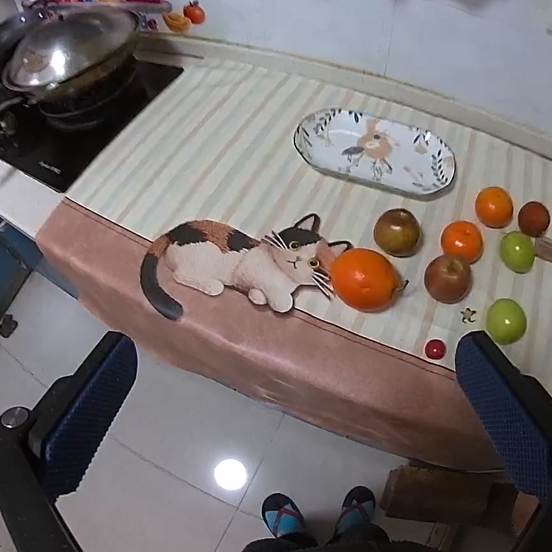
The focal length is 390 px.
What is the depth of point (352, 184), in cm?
60.2
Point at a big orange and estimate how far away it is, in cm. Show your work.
Location: (365, 280)
Edge pixels: (339, 254), (391, 306)
Size in pixels = sqrt((391 - 339)**2 + (306 - 254)**2) = 74 px
Actual size ~ 8.9 cm
Distance = focal length * actual size / size in pixels = 390 * 8.9 / 74 = 46.9 cm
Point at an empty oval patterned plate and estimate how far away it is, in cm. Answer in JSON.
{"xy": [374, 159], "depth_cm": 62.3}
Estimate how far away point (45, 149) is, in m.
0.669
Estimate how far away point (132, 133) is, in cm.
68.4
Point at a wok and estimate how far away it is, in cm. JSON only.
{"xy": [66, 62], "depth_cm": 57.4}
